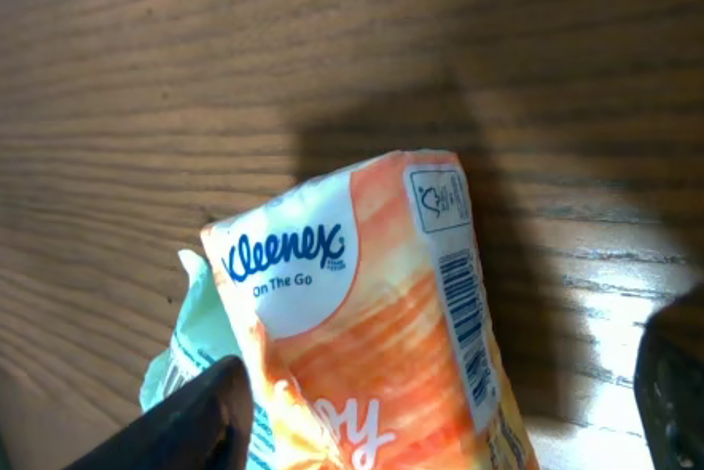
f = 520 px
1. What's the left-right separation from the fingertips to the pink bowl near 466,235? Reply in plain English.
I can't spot any pink bowl.
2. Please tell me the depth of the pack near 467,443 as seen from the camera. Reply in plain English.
Around 8.0 cm.
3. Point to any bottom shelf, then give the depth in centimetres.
I can't find the bottom shelf in this picture.
